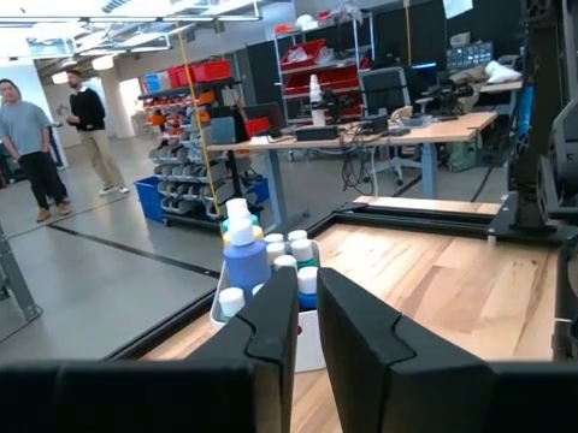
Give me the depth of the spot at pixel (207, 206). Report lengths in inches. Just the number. 128.8
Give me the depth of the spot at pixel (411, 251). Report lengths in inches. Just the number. 26.9
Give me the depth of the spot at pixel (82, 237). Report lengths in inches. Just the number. 149.9
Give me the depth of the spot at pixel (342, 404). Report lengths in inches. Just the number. 3.3
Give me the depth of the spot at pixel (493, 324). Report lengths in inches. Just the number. 18.5
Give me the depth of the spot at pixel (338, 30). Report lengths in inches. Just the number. 190.9
